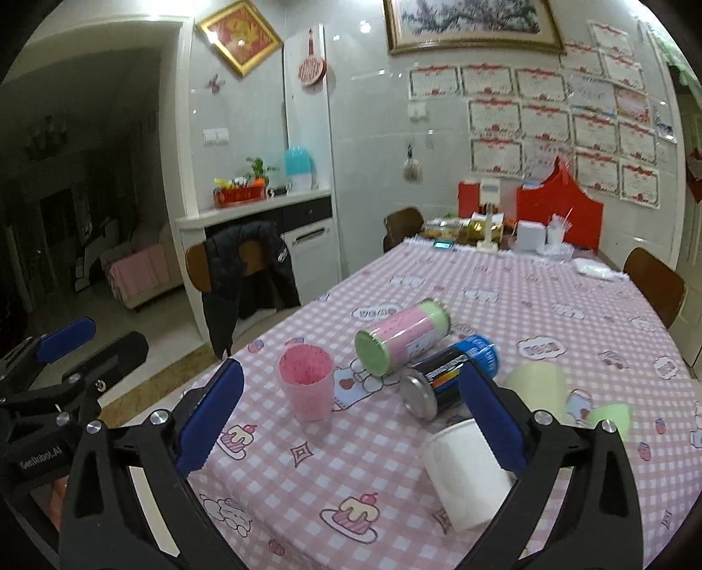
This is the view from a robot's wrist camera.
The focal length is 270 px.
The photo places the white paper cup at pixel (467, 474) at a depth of 153 mm.
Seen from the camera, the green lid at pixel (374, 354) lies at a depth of 331 mm.
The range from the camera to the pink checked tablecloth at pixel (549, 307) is 452 mm.
